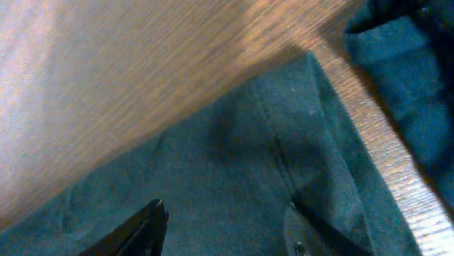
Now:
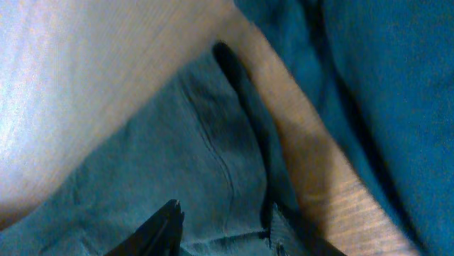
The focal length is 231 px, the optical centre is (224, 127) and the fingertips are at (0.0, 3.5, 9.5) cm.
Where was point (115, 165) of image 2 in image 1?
[132, 185]
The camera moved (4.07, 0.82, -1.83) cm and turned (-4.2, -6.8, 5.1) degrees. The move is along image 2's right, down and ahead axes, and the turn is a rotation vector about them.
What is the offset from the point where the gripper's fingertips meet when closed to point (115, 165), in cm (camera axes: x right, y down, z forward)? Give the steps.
In image 1: (132, 185)
Lens distortion: small
With the camera's turn undone = (132, 185) rotated by (4.2, 6.8, -5.1) degrees = (168, 172)
Disparity in x = 168 - 115 = 53 px
Pixels from centre = 168 - 224 = -56 px
Depth = (focal length × move right - pixels from centre × move ahead) / disparity = (231 × 4.07 - (-56) × (-1.83)) / 53 = (940.17 - 102.48) / 53 = 837.69 / 53 = 15.8 cm
Right of the camera = (x - centre x) × depth / focal length = (115 - 224) × 15.8 / 231 = -7.5 cm
Down from the camera = (y - centre y) × depth / focal length = (165 - 127) × 15.8 / 231 = 2.6 cm
Offset = (right, down, depth) - fingertips = (-7.5, 2.6, 15.8) - (0.0, 3.5, 9.5) = (-7.5, -0.9, 6.3) cm
Between the fingers? no
